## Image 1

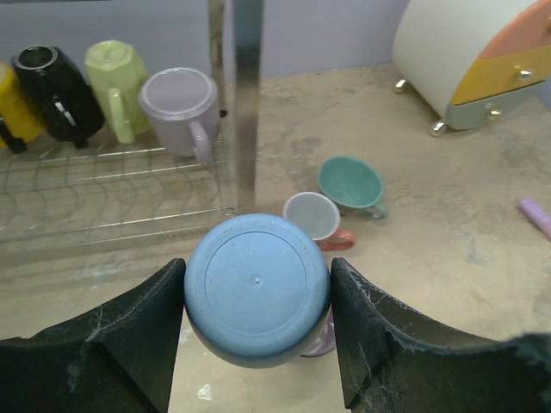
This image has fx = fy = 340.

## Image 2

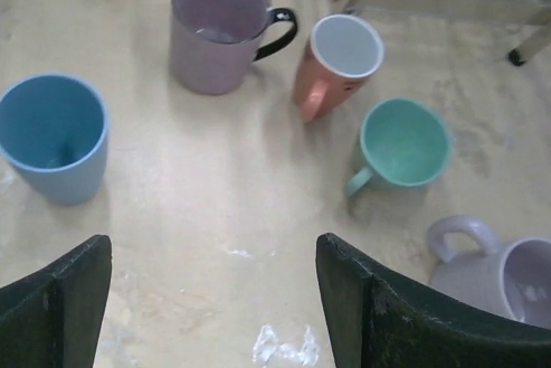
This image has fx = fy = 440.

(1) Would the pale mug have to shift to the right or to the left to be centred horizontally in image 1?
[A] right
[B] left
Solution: [A] right
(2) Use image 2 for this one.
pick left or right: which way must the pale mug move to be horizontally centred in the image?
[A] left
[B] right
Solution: [A] left
